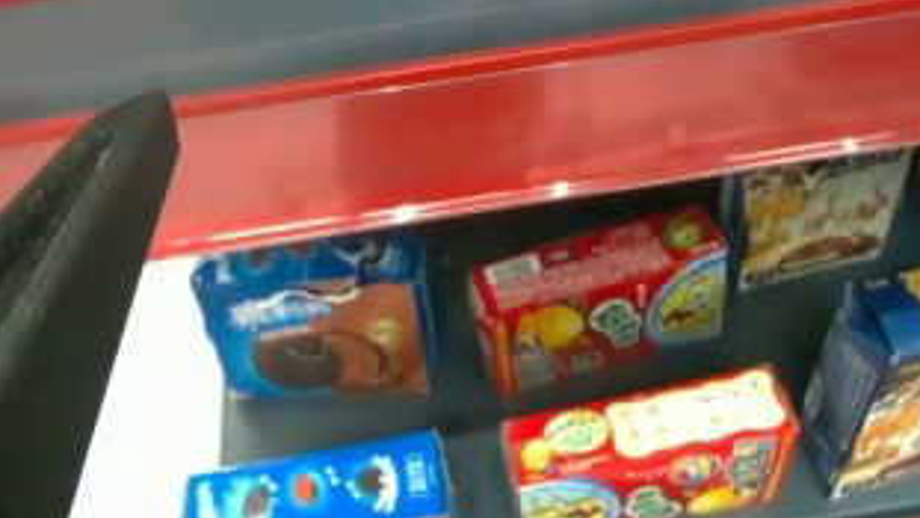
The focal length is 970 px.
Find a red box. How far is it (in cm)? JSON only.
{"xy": [640, 460], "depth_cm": 48.9}
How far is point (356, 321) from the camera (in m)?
0.568
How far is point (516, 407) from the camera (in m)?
0.601
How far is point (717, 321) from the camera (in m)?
0.610
